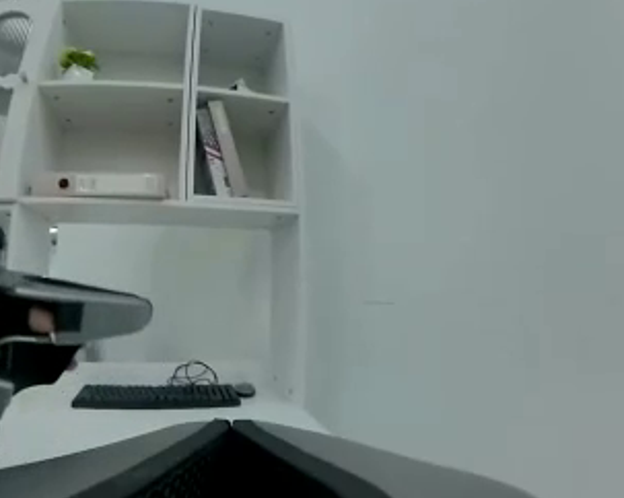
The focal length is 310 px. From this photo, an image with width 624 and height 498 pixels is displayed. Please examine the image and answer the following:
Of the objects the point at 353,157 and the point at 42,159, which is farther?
the point at 353,157

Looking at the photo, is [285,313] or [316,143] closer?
[285,313]

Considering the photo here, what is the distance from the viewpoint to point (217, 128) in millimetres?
715

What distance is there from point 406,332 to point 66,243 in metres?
1.384

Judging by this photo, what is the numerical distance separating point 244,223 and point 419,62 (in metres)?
0.756

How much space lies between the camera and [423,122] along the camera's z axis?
3.000 ft

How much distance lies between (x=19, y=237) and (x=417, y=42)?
4.145ft

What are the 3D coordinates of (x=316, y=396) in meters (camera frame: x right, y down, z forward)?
(0.026, 0.467, 0.939)

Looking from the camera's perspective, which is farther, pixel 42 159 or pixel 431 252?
pixel 431 252

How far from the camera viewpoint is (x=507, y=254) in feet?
2.610

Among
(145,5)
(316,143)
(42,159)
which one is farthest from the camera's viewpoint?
(316,143)

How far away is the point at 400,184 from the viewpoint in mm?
924

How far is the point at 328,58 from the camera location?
1.052 metres

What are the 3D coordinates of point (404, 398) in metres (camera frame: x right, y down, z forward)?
(0.278, 0.417, 0.842)

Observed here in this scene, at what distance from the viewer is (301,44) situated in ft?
3.592

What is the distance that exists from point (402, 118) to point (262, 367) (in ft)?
2.873

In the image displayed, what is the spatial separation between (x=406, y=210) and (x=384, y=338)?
0.371m

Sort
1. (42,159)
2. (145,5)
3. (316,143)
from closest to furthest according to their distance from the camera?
(42,159) < (145,5) < (316,143)

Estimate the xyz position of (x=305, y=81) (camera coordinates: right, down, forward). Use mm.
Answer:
(-3, -608, 1073)

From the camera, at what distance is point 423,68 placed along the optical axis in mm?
927

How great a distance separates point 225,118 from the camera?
0.725 metres

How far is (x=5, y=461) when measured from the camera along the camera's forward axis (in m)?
0.269

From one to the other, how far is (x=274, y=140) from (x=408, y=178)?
401 millimetres
